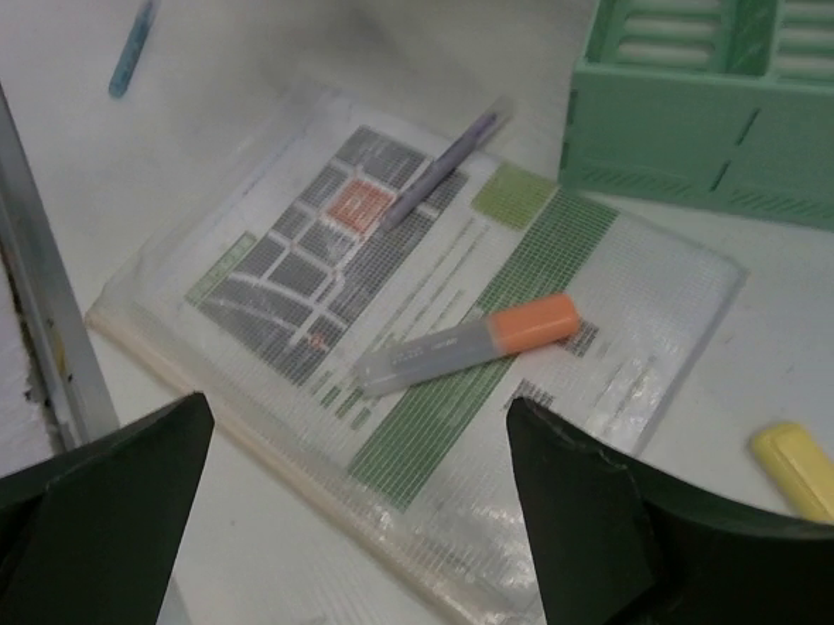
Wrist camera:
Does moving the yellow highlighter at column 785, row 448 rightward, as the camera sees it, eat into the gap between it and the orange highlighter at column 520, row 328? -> no
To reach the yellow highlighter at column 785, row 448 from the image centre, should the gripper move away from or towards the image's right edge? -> towards
